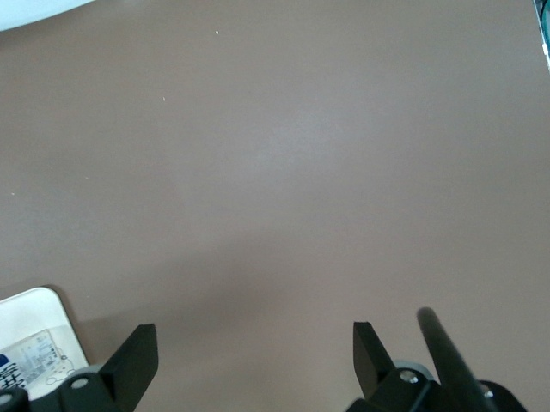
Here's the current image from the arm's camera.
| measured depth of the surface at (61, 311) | 62 cm. |
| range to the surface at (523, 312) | 68 cm. |
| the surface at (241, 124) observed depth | 62 cm. |
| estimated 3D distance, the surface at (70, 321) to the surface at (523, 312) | 90 cm. |
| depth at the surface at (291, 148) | 63 cm. |
